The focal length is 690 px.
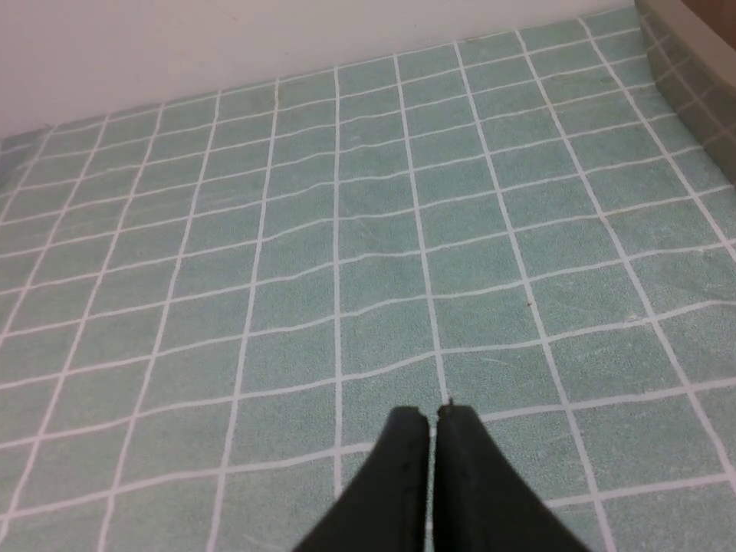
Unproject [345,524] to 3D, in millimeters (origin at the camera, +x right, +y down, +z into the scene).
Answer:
(-3, 28, 79)

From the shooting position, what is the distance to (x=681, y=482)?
0.789 feet

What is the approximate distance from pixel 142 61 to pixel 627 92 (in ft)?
1.233

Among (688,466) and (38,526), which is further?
(38,526)

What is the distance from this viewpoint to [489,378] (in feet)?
0.970

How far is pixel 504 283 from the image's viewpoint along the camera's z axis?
1.109 feet

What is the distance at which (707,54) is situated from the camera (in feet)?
0.917

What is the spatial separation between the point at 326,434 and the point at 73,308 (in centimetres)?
19.0

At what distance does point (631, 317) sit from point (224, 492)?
19.0 cm

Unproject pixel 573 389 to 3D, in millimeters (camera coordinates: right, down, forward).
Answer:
(85, 47, 281)

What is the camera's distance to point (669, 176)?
0.370 meters

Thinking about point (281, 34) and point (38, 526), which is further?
point (281, 34)

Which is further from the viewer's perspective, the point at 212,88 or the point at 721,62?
the point at 212,88

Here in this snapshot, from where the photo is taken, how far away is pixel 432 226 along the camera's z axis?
15.20 inches

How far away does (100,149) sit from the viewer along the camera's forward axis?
55.0 cm

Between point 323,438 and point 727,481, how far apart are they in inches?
6.16

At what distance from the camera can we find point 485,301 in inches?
13.08

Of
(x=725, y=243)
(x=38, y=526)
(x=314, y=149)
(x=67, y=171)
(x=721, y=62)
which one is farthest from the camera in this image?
(x=67, y=171)

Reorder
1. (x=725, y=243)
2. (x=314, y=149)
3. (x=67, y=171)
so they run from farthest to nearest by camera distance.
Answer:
(x=67, y=171)
(x=314, y=149)
(x=725, y=243)

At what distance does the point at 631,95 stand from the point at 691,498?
287 mm

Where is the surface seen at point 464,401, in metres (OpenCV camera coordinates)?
(0.041, 0.053, 0.290)

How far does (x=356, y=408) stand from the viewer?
30.2 cm
